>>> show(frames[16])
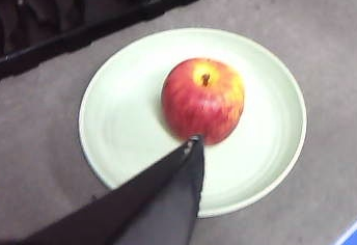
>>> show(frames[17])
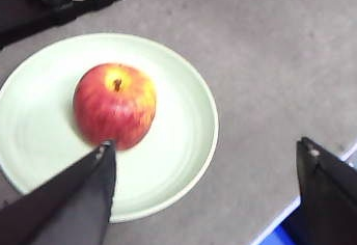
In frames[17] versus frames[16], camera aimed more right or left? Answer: Right
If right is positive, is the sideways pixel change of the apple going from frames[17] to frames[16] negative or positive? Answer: Positive
